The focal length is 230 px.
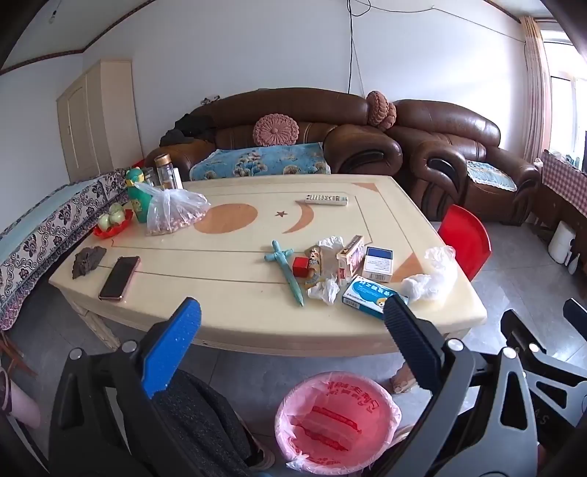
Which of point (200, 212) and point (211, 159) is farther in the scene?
point (211, 159)

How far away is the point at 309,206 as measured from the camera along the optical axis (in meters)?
0.71

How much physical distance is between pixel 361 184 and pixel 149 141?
265.3 cm

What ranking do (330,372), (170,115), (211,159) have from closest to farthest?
(330,372)
(211,159)
(170,115)

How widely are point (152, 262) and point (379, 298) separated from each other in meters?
0.54

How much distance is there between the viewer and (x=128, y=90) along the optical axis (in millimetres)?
1767

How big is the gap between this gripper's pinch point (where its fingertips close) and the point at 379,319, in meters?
0.29

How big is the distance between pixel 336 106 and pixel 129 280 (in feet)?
6.13

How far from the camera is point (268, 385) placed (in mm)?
655

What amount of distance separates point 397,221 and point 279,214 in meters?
0.35

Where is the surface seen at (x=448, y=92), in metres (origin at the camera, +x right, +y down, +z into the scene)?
(1.599, -1.481, 1.558)

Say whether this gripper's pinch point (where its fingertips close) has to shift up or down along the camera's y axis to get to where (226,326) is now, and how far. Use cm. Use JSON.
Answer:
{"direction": "down", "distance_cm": 12.2}

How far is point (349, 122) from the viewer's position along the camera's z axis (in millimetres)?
1693

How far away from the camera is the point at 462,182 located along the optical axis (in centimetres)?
125.3

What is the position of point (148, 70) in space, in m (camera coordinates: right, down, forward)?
(-1.717, -1.954, 1.694)

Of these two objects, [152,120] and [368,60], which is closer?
[368,60]

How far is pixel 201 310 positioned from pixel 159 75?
2.76 meters

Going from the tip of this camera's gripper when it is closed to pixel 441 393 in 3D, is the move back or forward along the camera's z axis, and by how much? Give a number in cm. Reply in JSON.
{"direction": "back", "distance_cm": 8.6}

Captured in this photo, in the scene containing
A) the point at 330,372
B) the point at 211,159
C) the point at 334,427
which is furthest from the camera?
the point at 211,159

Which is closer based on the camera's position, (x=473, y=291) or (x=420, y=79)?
(x=473, y=291)

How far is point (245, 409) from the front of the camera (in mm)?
573

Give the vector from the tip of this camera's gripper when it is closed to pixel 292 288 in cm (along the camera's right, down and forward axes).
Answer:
(-0.2, 6.4, 29.1)

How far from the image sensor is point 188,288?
0.43 metres

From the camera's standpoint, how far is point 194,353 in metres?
0.76

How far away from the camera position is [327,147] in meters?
1.39

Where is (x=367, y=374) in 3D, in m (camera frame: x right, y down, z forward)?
(0.261, 0.487, 0.661)

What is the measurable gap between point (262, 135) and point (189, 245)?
1.35m
